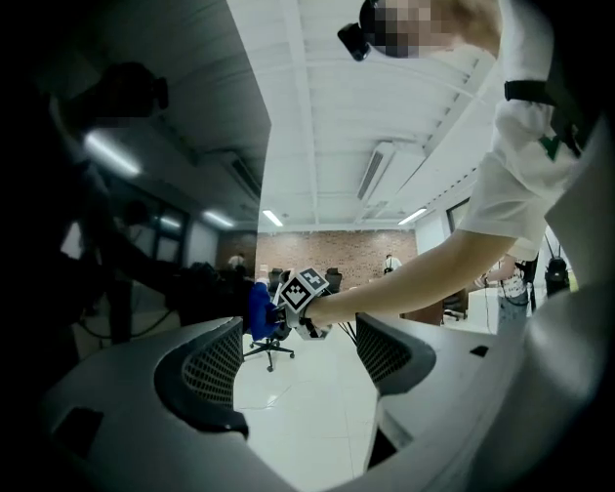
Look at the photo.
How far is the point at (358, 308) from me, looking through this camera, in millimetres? 282 millimetres
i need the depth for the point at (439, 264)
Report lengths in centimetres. 20.9 centimetres
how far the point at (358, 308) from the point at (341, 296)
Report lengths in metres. 0.047 metres
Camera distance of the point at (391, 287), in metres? 0.258 metres
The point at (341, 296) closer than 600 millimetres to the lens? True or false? True
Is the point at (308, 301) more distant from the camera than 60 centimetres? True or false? False
